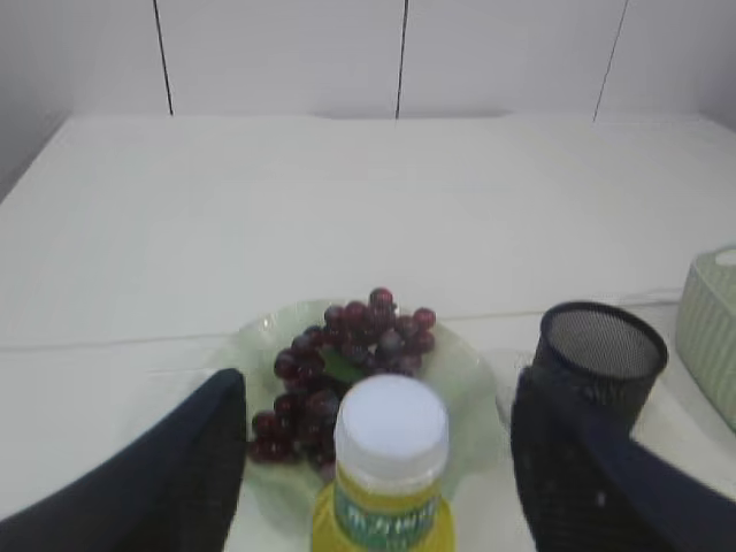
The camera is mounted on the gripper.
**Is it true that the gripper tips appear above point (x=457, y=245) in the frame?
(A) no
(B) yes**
(A)

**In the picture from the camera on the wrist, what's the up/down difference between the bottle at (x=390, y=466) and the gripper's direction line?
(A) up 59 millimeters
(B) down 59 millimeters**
(B)

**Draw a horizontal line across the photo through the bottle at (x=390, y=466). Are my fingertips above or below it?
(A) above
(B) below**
(A)

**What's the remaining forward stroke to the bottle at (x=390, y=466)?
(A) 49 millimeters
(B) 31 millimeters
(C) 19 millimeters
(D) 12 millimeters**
(A)

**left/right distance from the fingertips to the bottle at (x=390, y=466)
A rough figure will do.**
right 5 millimeters

